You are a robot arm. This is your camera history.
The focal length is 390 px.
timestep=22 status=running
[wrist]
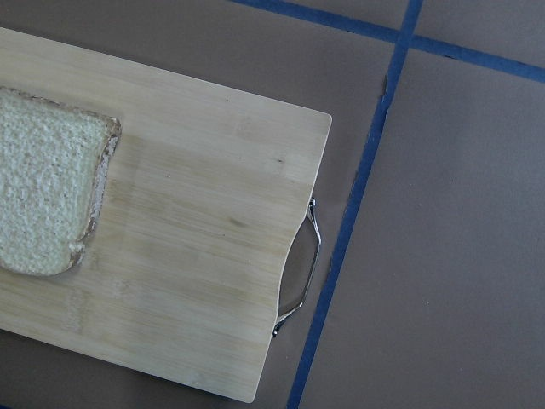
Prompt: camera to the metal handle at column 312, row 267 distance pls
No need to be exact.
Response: Roughly 32 cm.

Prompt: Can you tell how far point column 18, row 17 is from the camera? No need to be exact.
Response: Roughly 32 cm.

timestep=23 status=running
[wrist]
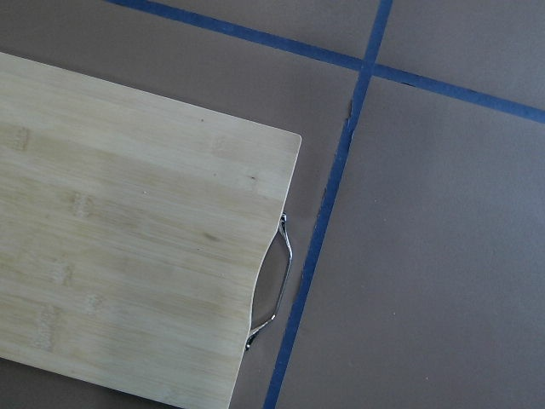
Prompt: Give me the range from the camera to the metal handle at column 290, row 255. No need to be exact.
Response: Roughly 33 cm.

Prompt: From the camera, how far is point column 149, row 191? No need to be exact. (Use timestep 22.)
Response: Roughly 31 cm.

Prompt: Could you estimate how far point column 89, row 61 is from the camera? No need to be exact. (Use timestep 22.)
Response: Roughly 31 cm.

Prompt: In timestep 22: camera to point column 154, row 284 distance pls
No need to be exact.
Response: Roughly 32 cm.

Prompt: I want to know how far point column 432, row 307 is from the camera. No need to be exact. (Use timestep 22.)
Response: Roughly 32 cm.

